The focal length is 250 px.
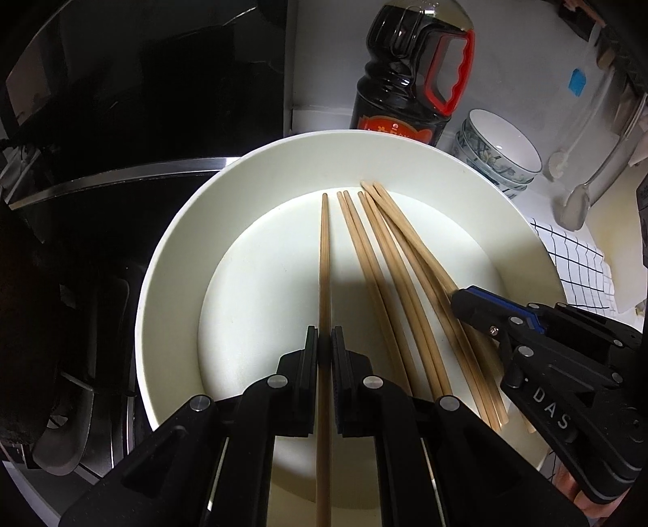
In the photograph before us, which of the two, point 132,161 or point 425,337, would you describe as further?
point 132,161

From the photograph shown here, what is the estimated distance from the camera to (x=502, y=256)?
190 millimetres

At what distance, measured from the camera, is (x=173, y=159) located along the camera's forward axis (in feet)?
0.788

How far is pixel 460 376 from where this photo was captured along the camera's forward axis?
14.8cm

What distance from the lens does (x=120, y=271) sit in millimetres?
179

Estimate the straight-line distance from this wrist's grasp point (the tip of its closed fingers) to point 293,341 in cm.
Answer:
3.2

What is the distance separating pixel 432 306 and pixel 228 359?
0.147m

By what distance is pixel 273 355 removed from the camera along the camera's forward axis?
0.486 ft

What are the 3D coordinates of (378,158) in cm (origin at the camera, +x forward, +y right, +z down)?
(19.4, 4.7, -9.7)

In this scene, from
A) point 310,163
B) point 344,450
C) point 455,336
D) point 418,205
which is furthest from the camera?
point 418,205

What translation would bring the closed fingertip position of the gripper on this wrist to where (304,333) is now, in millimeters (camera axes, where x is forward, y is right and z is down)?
(27, -13, 6)

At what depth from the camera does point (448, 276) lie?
179 millimetres

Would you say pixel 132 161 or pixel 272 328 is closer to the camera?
pixel 272 328

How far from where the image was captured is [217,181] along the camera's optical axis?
0.450 ft

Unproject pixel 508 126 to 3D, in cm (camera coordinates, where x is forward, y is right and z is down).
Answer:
(22.5, 25.0, -19.7)

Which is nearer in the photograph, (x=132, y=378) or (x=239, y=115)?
(x=132, y=378)

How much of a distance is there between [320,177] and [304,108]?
152 mm

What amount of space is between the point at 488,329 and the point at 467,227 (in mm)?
141

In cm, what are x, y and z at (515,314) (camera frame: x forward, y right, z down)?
(9.3, 9.2, 2.1)

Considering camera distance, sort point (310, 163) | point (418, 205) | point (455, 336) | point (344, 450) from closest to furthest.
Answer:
point (344, 450) → point (455, 336) → point (310, 163) → point (418, 205)

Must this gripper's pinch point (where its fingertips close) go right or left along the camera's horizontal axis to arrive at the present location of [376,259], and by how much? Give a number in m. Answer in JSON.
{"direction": "right", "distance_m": 0.040}

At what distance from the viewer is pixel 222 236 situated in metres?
0.164

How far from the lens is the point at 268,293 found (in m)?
0.167

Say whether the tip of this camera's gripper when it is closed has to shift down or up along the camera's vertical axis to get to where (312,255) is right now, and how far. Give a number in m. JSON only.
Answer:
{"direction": "up", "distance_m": 0.047}

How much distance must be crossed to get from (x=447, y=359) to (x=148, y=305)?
188 mm

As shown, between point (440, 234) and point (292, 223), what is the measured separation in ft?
0.435

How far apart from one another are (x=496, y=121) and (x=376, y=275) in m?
0.286
